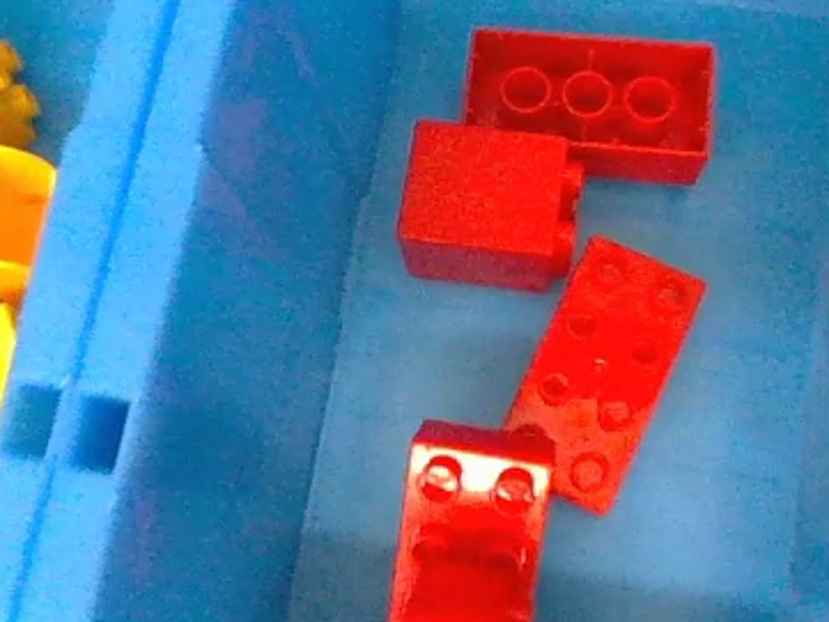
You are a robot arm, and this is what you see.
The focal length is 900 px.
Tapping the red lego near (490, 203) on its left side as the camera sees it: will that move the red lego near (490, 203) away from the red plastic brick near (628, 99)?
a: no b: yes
a
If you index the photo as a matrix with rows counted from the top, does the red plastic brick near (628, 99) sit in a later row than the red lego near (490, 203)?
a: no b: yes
a
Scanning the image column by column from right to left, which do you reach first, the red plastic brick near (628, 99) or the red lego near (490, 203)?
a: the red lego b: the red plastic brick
b
